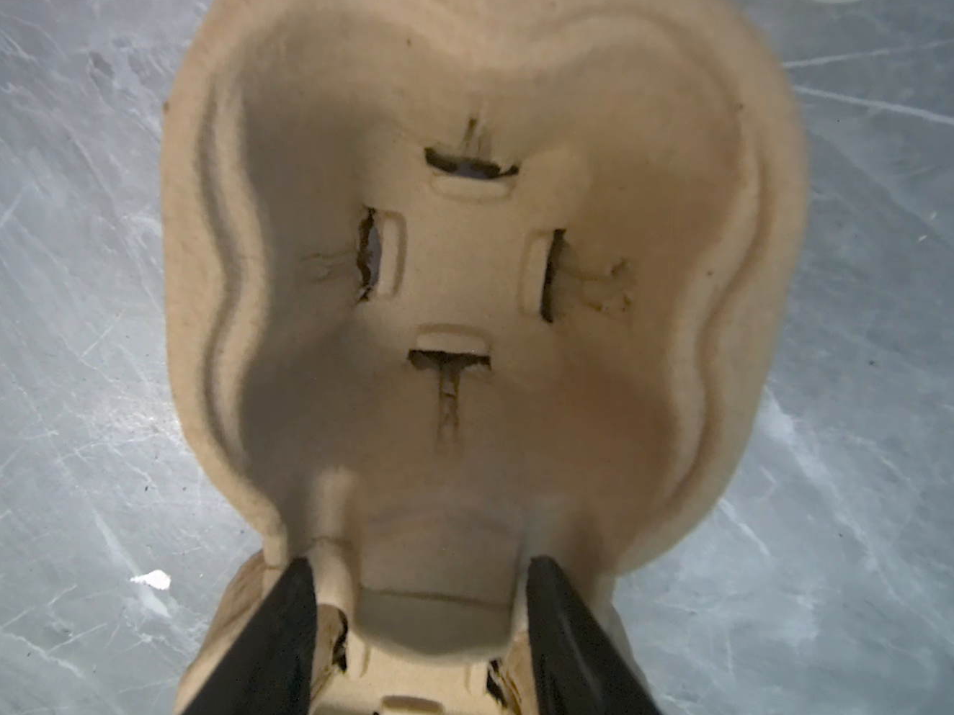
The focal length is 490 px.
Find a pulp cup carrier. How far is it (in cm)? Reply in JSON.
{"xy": [465, 261], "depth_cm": 12.1}
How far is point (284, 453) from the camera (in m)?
0.10
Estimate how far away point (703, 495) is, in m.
0.09
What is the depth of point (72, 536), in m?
0.17
